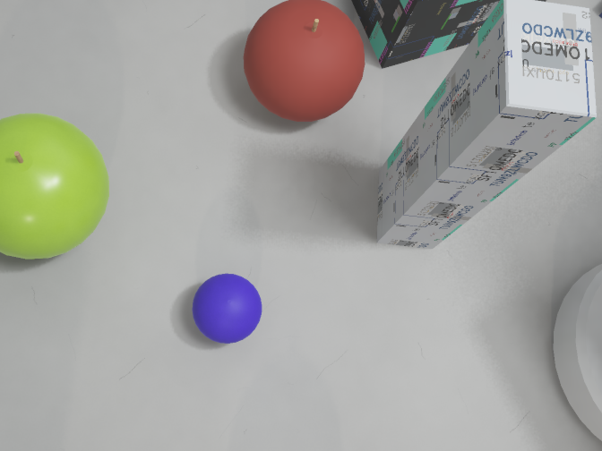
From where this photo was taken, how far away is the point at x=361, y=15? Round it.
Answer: 51 cm
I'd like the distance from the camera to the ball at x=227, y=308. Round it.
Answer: 40 cm
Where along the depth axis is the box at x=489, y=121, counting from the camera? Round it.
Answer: 30 cm
